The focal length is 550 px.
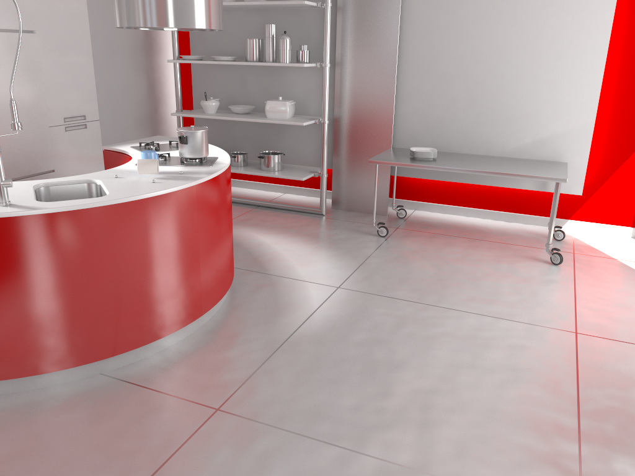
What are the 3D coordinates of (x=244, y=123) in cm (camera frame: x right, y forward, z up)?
(-78, 587, 123)

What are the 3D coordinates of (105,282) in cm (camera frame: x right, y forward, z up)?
(-100, 259, -21)

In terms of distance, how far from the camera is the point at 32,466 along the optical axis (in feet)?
6.97

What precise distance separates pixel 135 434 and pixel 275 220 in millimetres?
3131

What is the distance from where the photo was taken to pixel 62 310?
251cm

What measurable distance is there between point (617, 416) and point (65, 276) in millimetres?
2574

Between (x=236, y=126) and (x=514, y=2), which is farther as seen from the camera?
(x=236, y=126)

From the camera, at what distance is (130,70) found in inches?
223

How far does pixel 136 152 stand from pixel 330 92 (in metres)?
2.35

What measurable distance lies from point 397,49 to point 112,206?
333 centimetres

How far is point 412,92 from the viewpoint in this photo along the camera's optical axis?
508 cm

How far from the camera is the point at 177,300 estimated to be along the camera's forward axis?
2930 millimetres

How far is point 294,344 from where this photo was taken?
3.05 metres

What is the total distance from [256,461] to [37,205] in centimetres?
144

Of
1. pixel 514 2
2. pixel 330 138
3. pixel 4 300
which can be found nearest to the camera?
pixel 4 300

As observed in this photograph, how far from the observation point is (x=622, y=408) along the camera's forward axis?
2549mm

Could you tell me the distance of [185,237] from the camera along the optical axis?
290 cm

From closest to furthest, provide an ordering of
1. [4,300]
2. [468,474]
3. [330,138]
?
[468,474] < [4,300] < [330,138]

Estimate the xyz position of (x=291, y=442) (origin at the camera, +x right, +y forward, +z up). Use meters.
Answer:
(-0.11, 2.28, -0.85)

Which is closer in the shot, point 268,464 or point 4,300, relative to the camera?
point 268,464

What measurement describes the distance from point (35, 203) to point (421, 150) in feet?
10.6

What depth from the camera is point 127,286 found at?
2.67 meters

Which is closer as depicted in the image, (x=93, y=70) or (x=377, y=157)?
(x=377, y=157)
